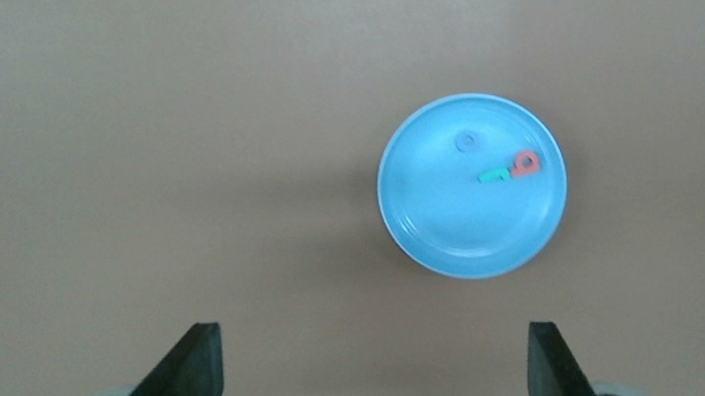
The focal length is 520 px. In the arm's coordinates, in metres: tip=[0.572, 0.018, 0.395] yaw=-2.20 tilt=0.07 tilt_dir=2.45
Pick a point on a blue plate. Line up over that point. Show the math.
Blue plate: at (473, 175)
Where the gripper would land: (401, 138)
Error right in the picture ≈ 0.076 m
Error up in the picture ≈ -0.043 m
Picture right, in the arm's axes = (cos(yaw), sin(yaw)) = (cos(-2.20), sin(-2.20)) = (-0.589, -0.808)
Picture up, in the arm's axes = (-sin(yaw), cos(yaw)) = (0.808, -0.589)
Move = error right × picture right + error up × picture up = 0.076 × (-0.589, -0.808) + (-0.043) × (0.808, -0.589) = (-0.080, -0.036) m
Target = tip + move = (0.572, 0.018) + (-0.080, -0.036) = (0.492, -0.018) m
Distance to move = √((-0.080)² + (-0.036)²) = 0.088 m
Lined up already (within 0.02 m)? 0.088 ≥ 0.02, so no
